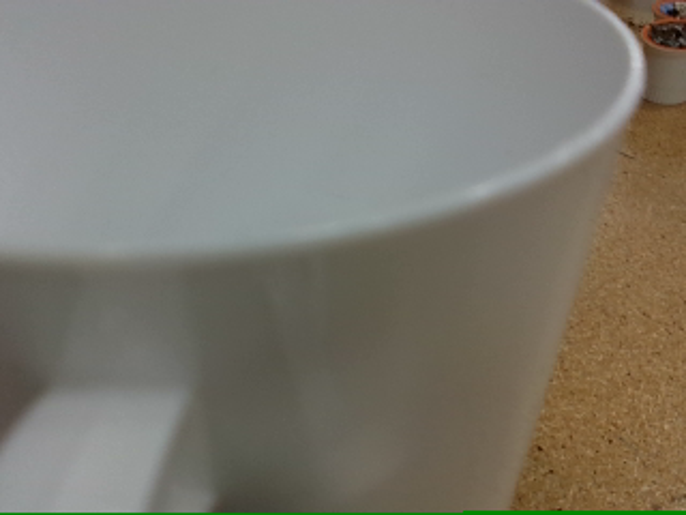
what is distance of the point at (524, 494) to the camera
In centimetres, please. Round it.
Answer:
23 cm.
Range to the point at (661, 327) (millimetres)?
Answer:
293 mm.
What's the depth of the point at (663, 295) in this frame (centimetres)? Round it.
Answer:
31 cm.
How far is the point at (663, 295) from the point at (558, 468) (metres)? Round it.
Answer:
0.11 m.
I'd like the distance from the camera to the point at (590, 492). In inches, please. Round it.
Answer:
9 in.
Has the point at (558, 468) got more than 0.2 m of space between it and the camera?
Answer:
Yes.
